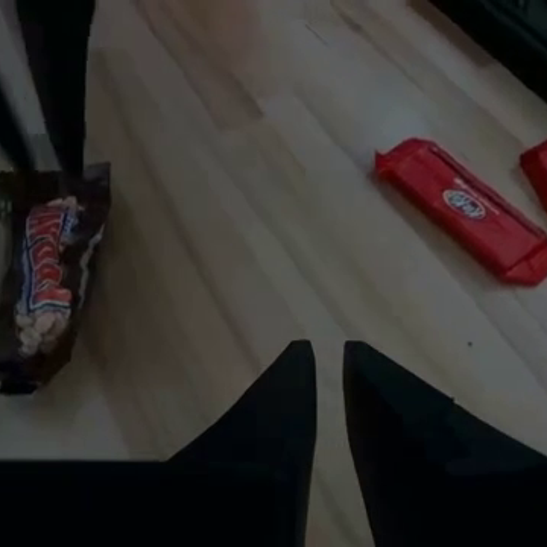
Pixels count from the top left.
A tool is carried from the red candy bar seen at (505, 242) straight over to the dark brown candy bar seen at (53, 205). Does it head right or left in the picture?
left
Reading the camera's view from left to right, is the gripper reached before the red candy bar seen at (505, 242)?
yes
